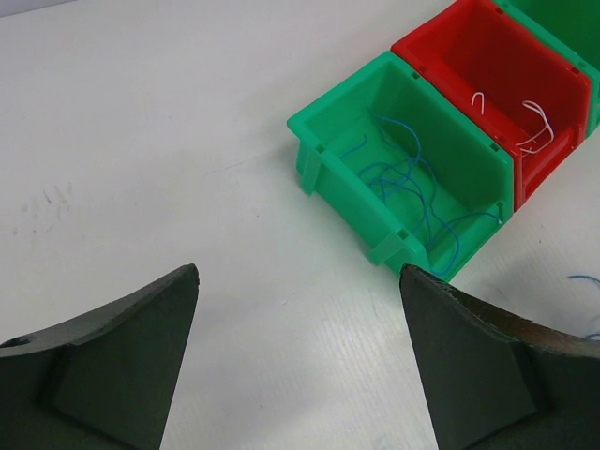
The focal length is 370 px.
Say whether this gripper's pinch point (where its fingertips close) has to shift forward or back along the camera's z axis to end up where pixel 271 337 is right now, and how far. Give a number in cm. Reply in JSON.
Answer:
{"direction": "forward", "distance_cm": 15.4}

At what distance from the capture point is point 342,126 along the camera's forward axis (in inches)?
13.50

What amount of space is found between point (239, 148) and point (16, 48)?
254 millimetres

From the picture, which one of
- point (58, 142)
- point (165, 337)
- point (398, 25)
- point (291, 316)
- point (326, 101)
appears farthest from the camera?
point (398, 25)

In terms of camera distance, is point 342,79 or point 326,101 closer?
point 326,101

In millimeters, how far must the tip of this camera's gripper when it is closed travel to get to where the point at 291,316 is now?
170

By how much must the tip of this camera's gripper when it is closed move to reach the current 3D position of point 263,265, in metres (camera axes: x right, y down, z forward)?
(-0.032, 0.013, 0.173)

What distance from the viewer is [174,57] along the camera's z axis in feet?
1.256

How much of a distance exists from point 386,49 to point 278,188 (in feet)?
0.700

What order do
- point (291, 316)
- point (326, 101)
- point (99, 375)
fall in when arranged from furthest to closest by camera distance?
point (291, 316)
point (326, 101)
point (99, 375)

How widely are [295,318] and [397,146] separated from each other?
19.6 centimetres

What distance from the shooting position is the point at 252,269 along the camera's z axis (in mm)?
320

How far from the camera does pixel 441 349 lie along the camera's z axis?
106 mm

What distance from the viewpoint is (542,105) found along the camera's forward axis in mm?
354

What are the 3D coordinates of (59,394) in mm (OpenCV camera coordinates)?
(-44, 29, 65)

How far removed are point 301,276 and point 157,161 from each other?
0.172 meters

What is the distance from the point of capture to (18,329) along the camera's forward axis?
289 mm

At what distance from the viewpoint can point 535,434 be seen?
6.6cm

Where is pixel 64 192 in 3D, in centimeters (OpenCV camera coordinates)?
(-21.4, -3.4, 32.7)

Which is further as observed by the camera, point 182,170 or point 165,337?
point 182,170

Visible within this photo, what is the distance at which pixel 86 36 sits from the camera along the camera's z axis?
0.383 m

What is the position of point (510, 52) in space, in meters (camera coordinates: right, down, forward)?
(0.199, -0.171, 0.349)

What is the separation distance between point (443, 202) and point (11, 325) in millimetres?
387

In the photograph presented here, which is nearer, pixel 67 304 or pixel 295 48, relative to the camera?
pixel 67 304

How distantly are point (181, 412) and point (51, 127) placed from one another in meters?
0.287

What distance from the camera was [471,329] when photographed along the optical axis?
0.087 metres

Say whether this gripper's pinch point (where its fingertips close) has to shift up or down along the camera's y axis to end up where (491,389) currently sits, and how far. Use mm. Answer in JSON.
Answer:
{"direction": "down", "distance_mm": 17}
